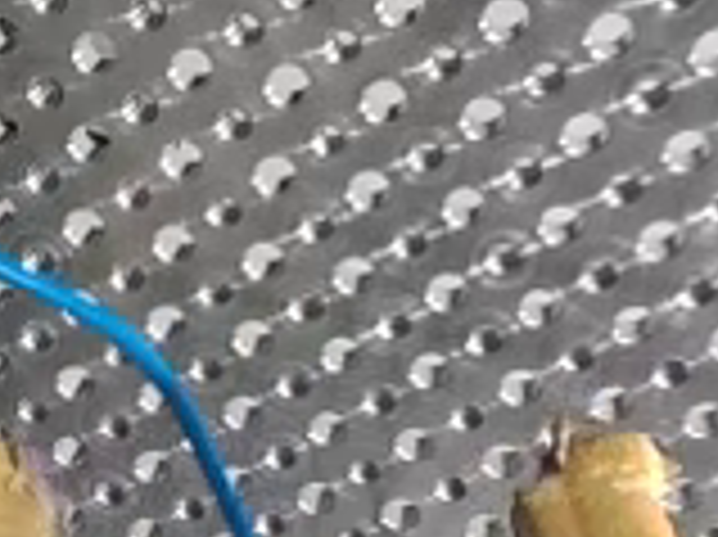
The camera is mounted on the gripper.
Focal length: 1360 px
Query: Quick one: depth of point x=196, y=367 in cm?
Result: around 31.0 cm
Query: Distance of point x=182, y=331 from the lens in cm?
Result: around 30.5 cm
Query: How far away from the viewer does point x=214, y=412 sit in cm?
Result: around 31.4 cm
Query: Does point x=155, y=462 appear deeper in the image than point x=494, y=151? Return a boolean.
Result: true
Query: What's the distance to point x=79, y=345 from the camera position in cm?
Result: around 30.9 cm
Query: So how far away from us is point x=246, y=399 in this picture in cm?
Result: around 31.3 cm
